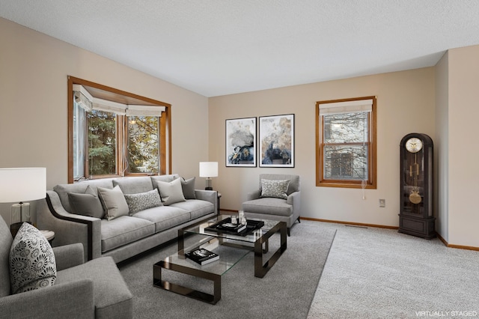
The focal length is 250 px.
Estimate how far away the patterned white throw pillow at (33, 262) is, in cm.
139.5
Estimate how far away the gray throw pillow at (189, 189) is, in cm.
457.8
